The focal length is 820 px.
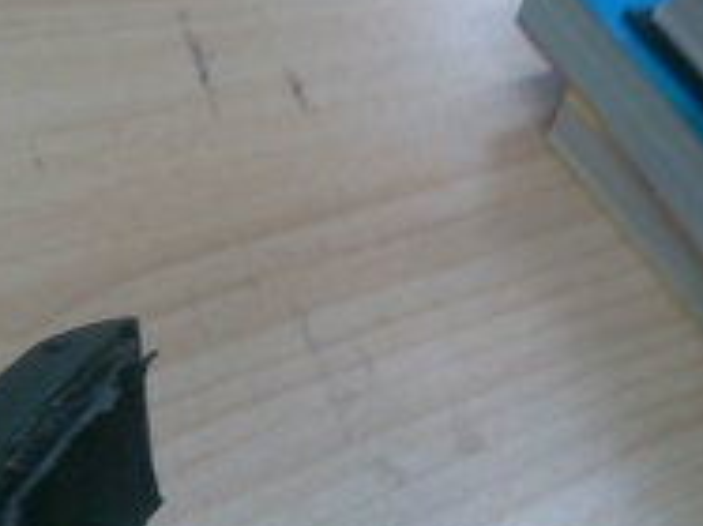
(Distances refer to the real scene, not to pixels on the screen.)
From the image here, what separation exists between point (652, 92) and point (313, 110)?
0.080 meters

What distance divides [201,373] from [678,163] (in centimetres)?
10.3

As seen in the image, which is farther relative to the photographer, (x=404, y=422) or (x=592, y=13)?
(x=592, y=13)

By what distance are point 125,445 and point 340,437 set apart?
2.69 inches

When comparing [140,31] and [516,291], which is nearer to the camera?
[516,291]

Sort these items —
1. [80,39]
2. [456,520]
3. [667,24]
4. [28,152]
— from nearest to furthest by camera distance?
[456,520], [667,24], [28,152], [80,39]

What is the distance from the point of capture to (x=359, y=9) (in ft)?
0.755

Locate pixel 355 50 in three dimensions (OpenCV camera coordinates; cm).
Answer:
(0.1, -5.6, 21.9)

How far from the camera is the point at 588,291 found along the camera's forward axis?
0.174m

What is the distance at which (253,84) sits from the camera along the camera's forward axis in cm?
20.8

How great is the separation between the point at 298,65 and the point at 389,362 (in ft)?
0.296

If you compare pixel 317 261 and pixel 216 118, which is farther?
pixel 216 118

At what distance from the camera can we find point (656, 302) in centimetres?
17.3

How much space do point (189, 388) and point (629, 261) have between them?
9.9 centimetres

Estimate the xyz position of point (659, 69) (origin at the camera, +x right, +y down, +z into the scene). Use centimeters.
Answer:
(6.3, -3.9, 16.5)

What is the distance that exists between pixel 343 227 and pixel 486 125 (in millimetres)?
49

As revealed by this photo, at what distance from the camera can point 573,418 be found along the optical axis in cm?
15.6

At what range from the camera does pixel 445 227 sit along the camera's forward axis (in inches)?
7.20

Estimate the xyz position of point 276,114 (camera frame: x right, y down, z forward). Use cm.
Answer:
(-1.8, -3.6, 20.2)

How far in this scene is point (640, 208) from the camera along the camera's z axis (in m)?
0.177

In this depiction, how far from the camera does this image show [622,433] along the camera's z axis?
0.154 metres

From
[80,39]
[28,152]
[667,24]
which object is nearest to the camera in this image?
[667,24]

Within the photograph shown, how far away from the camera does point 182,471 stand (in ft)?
0.479
